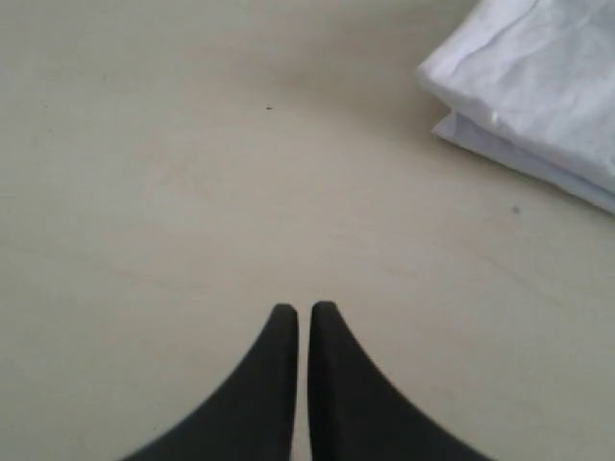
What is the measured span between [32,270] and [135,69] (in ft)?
0.548

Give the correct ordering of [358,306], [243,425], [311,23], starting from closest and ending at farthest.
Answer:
[243,425] → [358,306] → [311,23]

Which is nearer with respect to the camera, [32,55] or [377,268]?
[377,268]

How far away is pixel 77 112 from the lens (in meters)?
0.357

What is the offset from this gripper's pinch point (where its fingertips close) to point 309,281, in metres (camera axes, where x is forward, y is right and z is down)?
(0.140, 0.003, 0.007)

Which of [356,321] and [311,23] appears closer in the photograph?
[356,321]

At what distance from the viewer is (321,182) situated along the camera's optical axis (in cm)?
28.9

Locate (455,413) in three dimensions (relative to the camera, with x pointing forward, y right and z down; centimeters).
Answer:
(21.7, 6.8, 9.2)

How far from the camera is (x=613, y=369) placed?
0.214m

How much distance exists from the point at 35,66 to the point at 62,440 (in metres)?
0.296

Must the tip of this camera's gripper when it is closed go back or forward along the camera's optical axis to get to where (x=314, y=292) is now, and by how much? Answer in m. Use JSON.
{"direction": "forward", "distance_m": 0.137}

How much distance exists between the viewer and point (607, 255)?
0.238m

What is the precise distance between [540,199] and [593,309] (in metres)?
0.063

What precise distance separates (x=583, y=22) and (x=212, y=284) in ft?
0.851

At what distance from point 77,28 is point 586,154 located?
0.396 m

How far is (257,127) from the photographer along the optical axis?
320 mm

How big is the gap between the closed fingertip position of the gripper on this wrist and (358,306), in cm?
13.3

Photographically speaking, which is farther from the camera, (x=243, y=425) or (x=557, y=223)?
(x=557, y=223)

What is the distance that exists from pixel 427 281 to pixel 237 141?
15.3 cm

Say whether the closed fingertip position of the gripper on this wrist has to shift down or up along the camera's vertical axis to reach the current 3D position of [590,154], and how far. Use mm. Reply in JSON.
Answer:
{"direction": "up", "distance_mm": 60}

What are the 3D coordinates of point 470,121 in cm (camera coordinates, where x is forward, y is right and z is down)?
(26.9, 9.3, -5.1)

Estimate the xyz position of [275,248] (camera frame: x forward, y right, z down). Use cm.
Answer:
(27.4, -1.8, 2.2)

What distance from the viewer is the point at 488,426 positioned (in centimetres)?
21.3

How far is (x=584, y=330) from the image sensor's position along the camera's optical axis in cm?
22.4

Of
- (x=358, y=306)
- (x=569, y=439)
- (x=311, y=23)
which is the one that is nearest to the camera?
(x=569, y=439)

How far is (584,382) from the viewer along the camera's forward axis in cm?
21.4

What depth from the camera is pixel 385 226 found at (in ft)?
0.879
